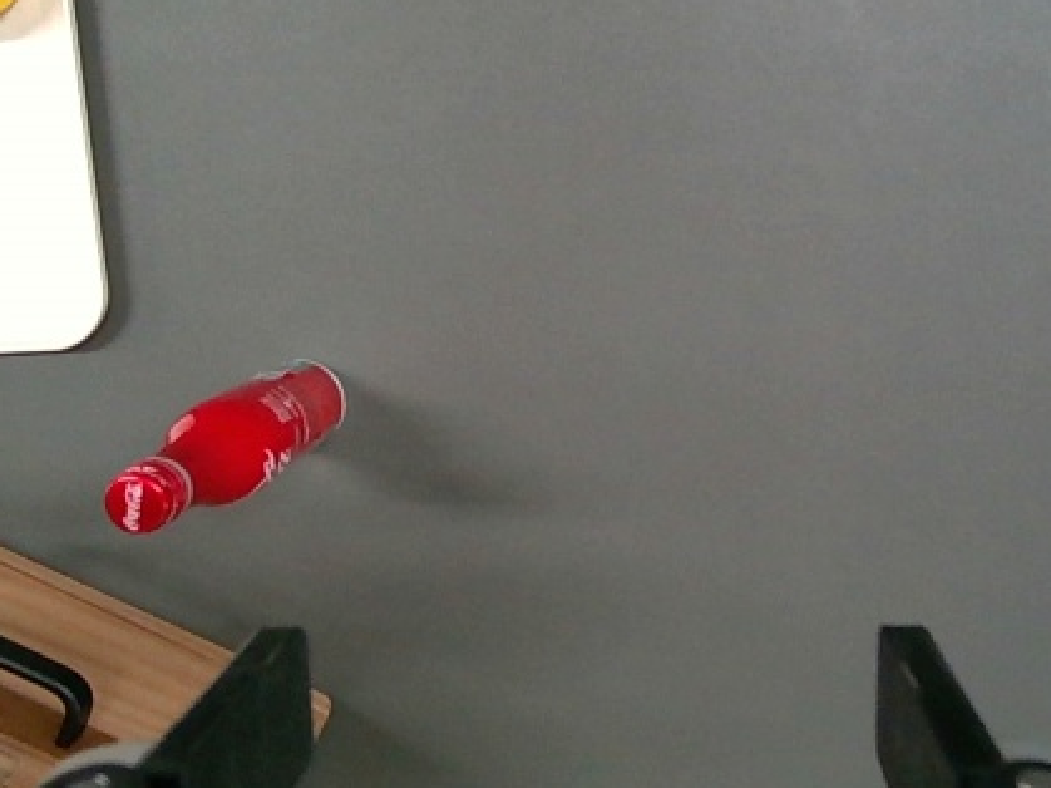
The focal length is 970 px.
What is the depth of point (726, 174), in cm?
56.3
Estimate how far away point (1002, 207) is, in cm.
56.5
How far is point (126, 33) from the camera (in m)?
0.56
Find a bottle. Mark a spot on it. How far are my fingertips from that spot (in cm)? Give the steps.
Where the fingertips would meet: at (582, 645), depth ≈ 15.5 cm
Bottle: at (239, 437), depth ≈ 45.9 cm
Forward = object depth − fingertip depth = 45.9 − 15.5 = 30.4 cm
Right of the fingertips ≈ -18.2 cm
Down from the fingertips ≈ 0.6 cm
Total distance = √(forward² + right² + down²) = √(30.4² + (-18.2)² + 0.6²) = 35.4 cm
